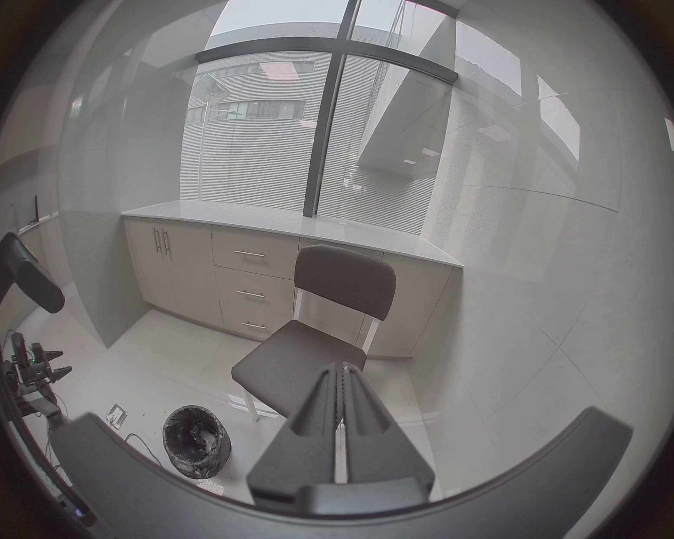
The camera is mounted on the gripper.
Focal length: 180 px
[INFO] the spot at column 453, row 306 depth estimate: 0.81 m
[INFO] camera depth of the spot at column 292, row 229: 0.79 m
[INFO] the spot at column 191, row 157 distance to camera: 1.07 m
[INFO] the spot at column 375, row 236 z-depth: 0.97 m
